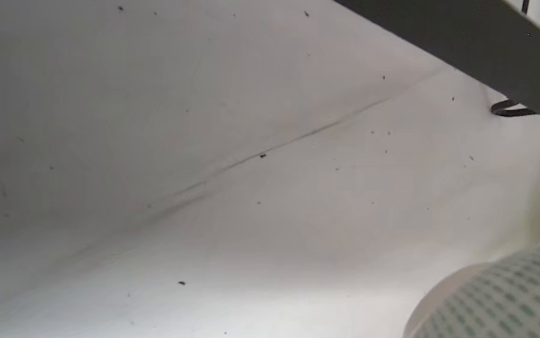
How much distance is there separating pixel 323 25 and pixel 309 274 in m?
0.103

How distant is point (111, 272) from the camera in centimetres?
15.7

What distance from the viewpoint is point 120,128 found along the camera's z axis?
0.159 m

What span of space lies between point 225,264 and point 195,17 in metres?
0.088

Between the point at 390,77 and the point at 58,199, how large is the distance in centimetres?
14.4

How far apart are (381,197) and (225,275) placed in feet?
0.268

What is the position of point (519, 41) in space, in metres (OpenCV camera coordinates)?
(0.093, -0.045, 0.138)

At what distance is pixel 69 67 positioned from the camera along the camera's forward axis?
0.155 metres

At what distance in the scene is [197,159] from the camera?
0.167m

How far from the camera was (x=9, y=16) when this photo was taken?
150 millimetres

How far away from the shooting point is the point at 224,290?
0.169 metres

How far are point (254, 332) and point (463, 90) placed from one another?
0.161m

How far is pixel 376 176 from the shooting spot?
19.4cm

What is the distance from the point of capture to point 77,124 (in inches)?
6.09

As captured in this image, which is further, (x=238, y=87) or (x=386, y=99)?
(x=386, y=99)

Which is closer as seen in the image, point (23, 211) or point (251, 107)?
point (23, 211)

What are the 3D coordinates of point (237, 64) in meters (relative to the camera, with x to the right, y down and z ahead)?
(-0.010, -0.037, 0.172)

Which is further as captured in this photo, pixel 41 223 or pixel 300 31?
pixel 300 31

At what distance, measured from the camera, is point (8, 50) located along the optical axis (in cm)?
14.9

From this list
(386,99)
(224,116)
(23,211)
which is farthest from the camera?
(386,99)

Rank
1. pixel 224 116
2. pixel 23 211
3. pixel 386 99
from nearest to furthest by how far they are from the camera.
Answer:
pixel 23 211
pixel 224 116
pixel 386 99

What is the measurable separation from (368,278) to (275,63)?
10.2 centimetres

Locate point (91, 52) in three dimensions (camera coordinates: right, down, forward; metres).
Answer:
(-0.055, -0.034, 0.157)
